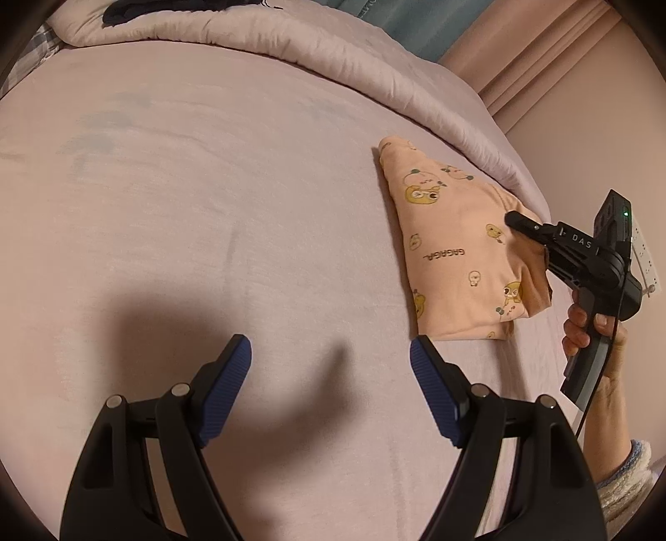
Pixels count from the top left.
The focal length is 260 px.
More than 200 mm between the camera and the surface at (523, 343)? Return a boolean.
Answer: True
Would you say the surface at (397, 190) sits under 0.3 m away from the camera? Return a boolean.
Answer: True
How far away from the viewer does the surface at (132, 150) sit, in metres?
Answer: I'd say 0.146 m.
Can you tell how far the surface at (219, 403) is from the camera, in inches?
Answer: The camera is 2.9 in from the surface at (219, 403).
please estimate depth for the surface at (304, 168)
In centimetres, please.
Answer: About 22.1 cm.
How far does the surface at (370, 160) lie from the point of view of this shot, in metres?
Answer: It's 0.279 m away.
